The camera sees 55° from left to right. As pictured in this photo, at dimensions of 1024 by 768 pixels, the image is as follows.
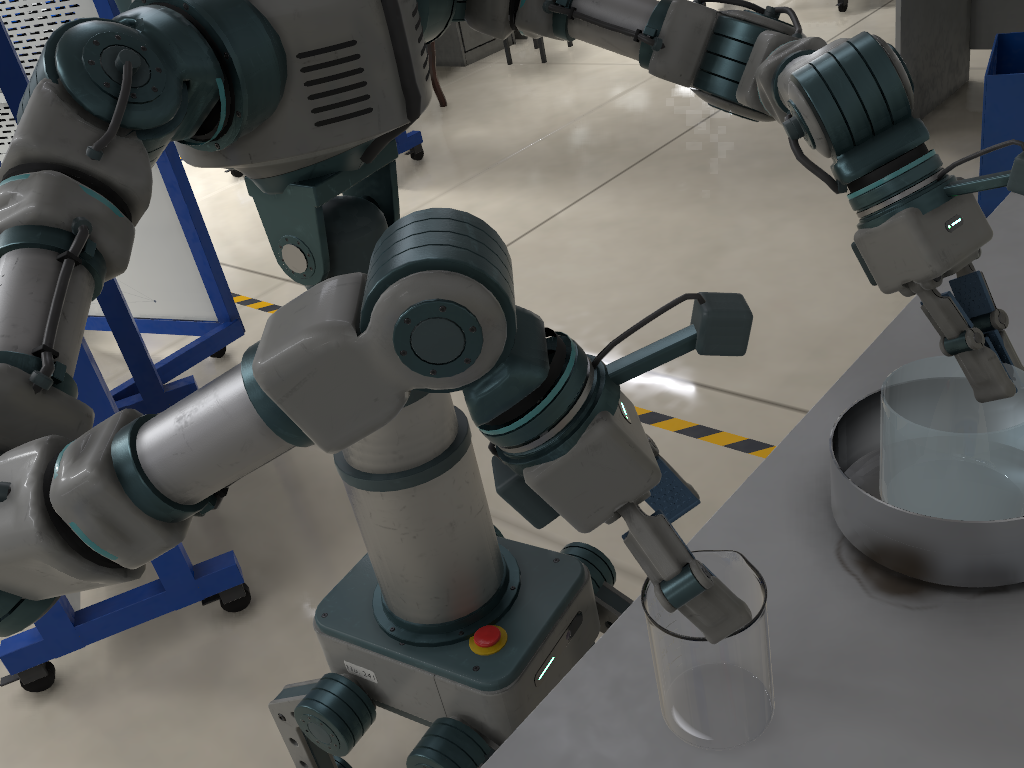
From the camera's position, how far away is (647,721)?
60.5cm

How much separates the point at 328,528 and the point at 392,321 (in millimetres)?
1764

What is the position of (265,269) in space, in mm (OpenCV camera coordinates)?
(-875, -406, 3484)

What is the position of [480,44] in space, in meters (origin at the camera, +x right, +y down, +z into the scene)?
(-0.180, -1.939, 5.605)

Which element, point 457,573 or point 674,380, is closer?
point 457,573

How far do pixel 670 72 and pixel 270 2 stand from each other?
39.6 cm

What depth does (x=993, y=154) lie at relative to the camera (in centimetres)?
265.6

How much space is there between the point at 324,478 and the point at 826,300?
1.345 metres

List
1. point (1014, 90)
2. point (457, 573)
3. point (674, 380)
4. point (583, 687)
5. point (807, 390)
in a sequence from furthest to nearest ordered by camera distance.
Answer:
point (1014, 90) > point (674, 380) > point (807, 390) > point (457, 573) > point (583, 687)

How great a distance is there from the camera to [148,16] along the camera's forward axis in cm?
73.3

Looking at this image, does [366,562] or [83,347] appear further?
[83,347]

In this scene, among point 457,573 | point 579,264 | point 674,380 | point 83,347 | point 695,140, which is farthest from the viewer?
point 695,140

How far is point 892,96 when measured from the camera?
639 mm

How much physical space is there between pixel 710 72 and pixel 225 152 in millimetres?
463

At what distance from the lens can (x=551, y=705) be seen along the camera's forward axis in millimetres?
630

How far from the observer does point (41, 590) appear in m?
0.526

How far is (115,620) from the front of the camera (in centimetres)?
183.0

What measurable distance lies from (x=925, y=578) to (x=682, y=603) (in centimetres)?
25.9

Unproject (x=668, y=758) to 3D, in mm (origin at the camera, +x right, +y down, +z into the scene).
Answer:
(92, 221, 580)

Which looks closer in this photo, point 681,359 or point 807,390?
point 807,390

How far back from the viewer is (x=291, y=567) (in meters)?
2.024

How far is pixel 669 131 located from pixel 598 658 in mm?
3519

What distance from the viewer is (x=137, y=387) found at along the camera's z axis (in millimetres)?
2513
